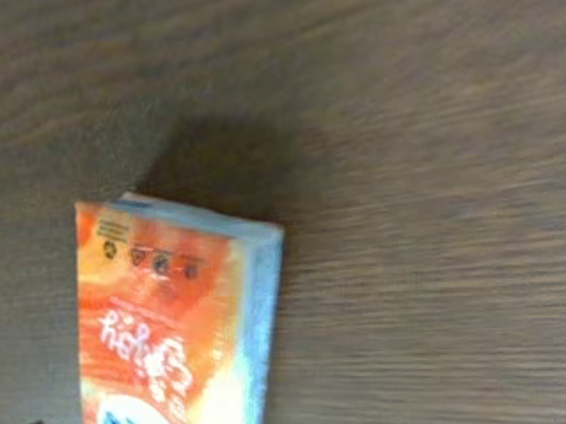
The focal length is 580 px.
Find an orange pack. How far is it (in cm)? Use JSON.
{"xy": [180, 263], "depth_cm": 13.5}
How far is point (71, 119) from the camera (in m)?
0.182
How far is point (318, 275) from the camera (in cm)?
15.2
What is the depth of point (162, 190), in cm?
17.1
